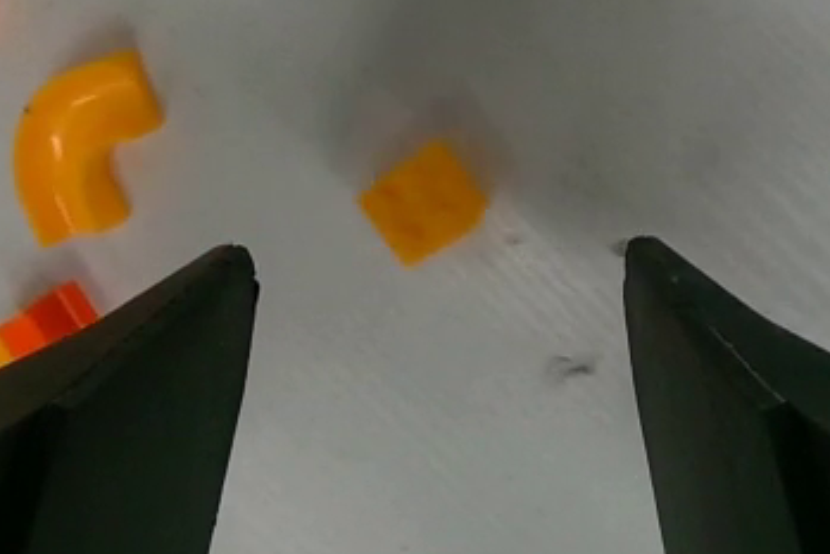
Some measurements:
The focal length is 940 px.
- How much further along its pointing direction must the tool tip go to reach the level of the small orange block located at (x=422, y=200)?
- The fingertips would come level with the small orange block located at (x=422, y=200) after a forward move of 0.6 inches.
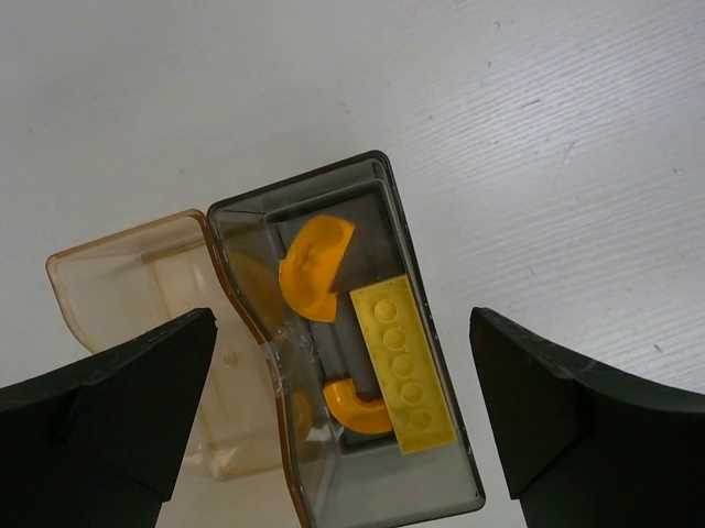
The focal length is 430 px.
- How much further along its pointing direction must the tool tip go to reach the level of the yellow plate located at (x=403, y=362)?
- The fingertips would come level with the yellow plate located at (x=403, y=362) after a forward move of 1.0 inches.
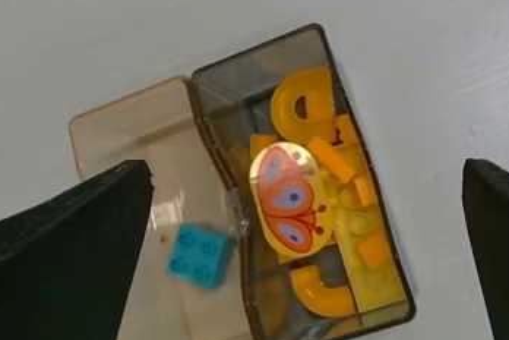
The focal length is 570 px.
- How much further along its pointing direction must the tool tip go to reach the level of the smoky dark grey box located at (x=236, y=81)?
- The fingertips would come level with the smoky dark grey box located at (x=236, y=81) after a forward move of 5.9 inches.
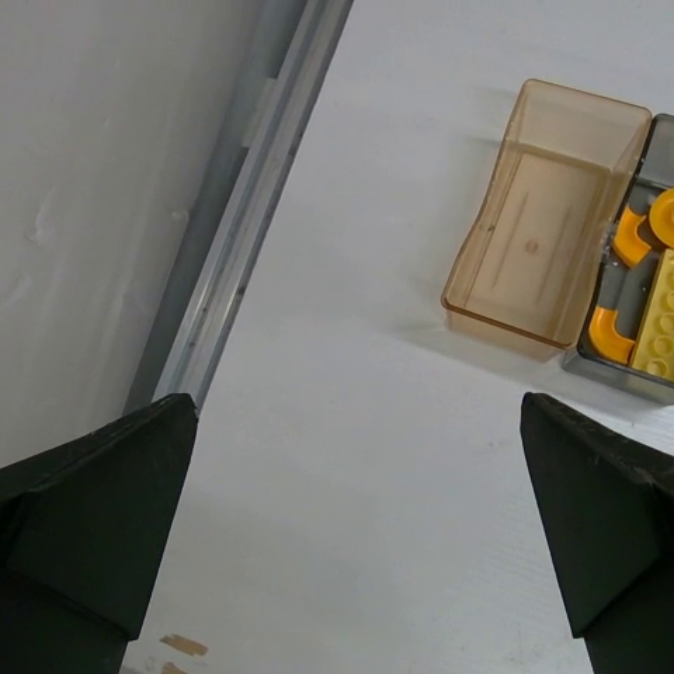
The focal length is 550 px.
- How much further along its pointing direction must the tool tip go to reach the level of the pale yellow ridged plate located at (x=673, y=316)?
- The fingertips would come level with the pale yellow ridged plate located at (x=673, y=316) after a forward move of 6.0 inches.
